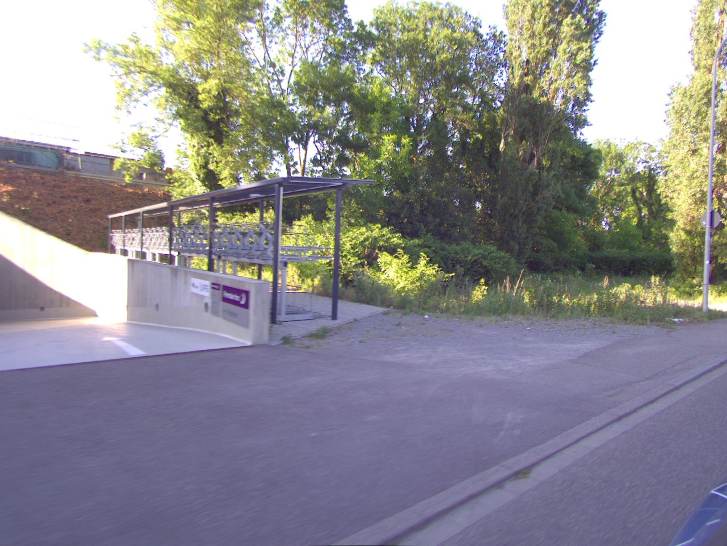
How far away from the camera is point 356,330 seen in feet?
29.9

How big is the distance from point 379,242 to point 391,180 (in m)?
10.1

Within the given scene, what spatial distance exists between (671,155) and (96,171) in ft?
139

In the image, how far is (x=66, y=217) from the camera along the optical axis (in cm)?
2824

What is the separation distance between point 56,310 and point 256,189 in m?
15.6

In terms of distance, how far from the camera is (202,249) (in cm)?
1344

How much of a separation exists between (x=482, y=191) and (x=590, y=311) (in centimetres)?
2982

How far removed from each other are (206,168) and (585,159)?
135 feet

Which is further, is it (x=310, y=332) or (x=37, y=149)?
(x=37, y=149)

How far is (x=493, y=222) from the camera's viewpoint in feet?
146

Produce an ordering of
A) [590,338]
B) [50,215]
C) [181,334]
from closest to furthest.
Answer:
1. [181,334]
2. [590,338]
3. [50,215]

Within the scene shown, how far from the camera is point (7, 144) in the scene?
1294 inches

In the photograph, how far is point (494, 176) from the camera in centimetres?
4310

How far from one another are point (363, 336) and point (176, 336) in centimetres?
335

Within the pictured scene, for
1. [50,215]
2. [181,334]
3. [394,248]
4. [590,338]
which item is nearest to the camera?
[181,334]

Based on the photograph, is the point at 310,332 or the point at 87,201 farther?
the point at 87,201

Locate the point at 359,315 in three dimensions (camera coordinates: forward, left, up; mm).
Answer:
(10922, 95, -980)

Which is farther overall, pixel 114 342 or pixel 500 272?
pixel 500 272

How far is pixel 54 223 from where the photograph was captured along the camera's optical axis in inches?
1072

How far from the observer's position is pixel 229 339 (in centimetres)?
766

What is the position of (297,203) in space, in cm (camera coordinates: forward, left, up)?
(3362, 493, 497)

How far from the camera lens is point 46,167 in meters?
34.4

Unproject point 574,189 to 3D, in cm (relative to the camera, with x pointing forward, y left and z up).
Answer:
(4809, -2250, 853)
